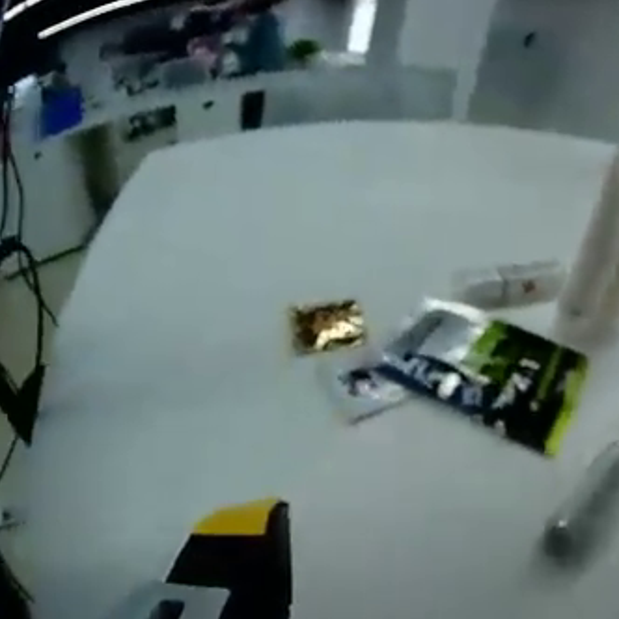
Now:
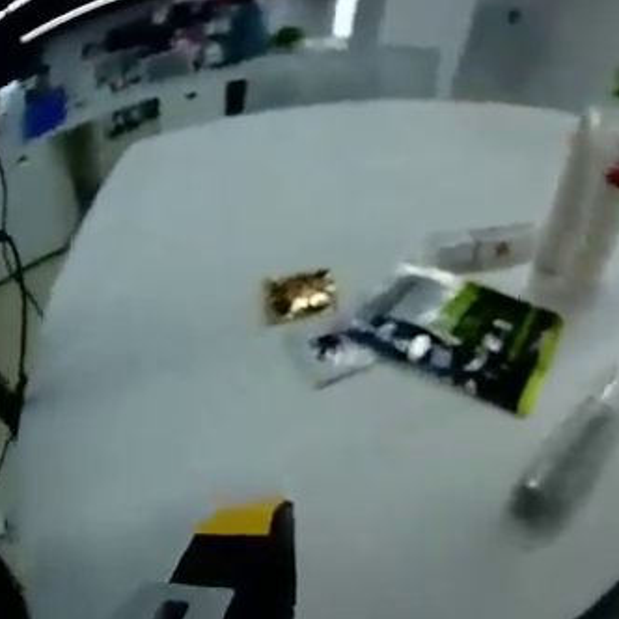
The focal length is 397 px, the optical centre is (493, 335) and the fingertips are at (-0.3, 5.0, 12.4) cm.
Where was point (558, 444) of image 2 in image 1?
[585, 486]
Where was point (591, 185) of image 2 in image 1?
out of view
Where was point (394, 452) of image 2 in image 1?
[425, 490]
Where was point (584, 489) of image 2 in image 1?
[609, 531]
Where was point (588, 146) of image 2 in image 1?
out of view
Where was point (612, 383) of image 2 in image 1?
out of view
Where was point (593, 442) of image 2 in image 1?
[618, 486]
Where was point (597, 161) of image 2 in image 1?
out of view
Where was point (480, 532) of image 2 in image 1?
[505, 571]
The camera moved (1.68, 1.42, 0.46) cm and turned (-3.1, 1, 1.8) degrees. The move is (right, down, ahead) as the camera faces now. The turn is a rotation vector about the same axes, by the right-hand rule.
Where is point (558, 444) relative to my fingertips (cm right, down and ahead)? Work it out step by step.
Match in image 1: (585, 486)
Lens distortion: too large to triangulate
Depth by eye ~ 21.7 cm
Right of the camera ~ 3.7 cm
Down from the camera ~ 6.2 cm
Offset = (right, down, depth) - fingertips = (3.7, 6.2, 21.7) - (-0.3, 5.0, 12.4) = (4.0, 1.2, 9.3) cm
Between the fingers? no
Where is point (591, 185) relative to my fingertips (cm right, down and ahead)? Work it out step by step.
Match in image 1: out of view, so can't triangulate
Depth by eye ~ 29.7 cm
Right of the camera ~ 8.0 cm
Down from the camera ~ -12.1 cm
Offset = (right, down, depth) - fingertips = (8.0, -12.1, 29.7) - (-0.3, 5.0, 12.4) = (8.3, -17.1, 17.3) cm
Between the fingers? no
